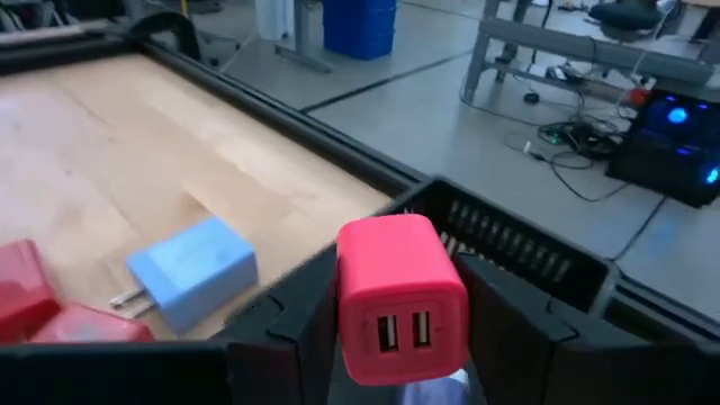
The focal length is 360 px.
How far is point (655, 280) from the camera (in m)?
1.399
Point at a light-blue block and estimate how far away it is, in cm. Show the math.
Pixel: (194, 270)
Edge pixels: (175, 235), (222, 303)
Span in the image = √((222 − 175)² + (303 − 235)²) = 83 px
Physical span ≈ 4.9 cm
Depth = focal length × physical span / span in the image = 360 × 4.9 / 83 = 21.3 cm
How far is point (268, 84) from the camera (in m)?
2.489
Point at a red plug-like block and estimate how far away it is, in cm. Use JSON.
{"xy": [403, 293], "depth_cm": 8.4}
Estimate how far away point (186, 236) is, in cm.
21.7
